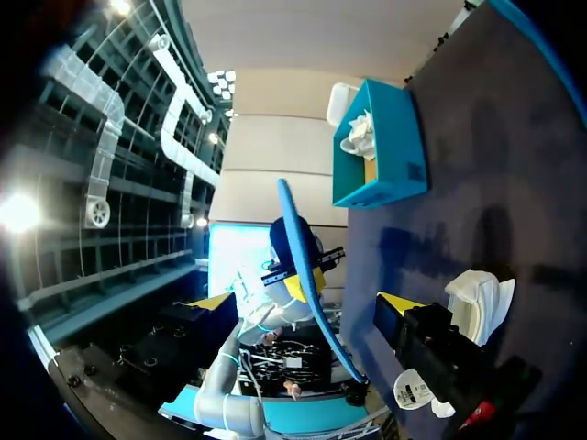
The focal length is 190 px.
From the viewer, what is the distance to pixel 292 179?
2198 millimetres

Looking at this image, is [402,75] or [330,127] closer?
[402,75]

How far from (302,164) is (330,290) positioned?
1561mm

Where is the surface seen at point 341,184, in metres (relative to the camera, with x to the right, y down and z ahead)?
(0.135, -0.158, 0.729)

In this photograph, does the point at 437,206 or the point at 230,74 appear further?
the point at 230,74

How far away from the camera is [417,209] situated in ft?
1.378

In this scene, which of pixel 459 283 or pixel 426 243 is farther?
pixel 426 243

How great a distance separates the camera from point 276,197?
6.806ft

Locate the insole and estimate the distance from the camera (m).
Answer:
[303, 248], 0.167 m

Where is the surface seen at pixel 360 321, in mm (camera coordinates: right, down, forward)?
(221, 391, 697)

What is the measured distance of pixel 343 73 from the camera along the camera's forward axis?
130.3 centimetres

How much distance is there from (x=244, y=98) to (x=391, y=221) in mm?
2235

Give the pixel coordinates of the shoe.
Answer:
[477,297]

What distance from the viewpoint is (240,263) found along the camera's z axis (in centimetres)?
178.1

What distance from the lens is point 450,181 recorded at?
1.000ft

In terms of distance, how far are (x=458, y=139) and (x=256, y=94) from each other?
2.227m

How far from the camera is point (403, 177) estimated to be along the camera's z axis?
369 mm

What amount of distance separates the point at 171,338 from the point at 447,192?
44.7 centimetres

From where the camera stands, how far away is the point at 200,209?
214.50 inches
